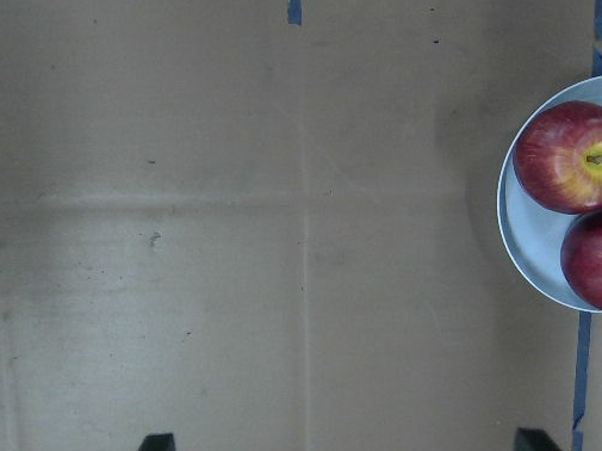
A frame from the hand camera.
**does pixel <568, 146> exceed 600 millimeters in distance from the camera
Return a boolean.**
False

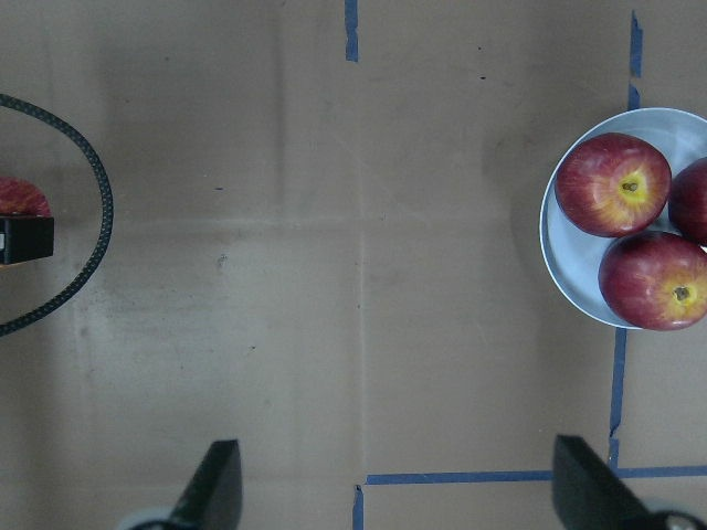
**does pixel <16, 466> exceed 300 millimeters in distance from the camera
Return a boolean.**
True

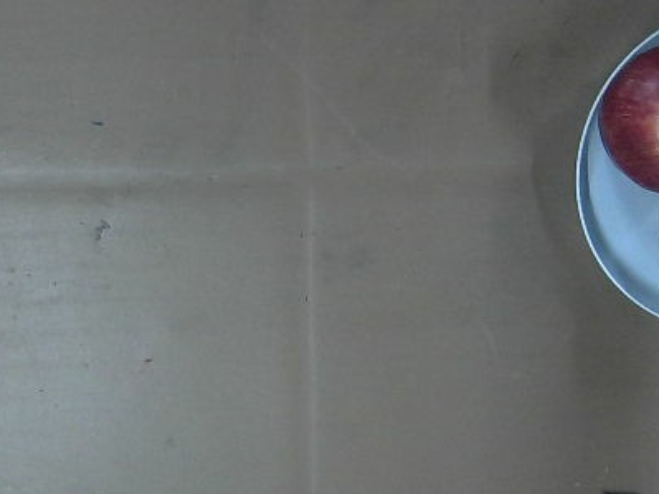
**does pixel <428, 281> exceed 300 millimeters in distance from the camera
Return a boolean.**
True

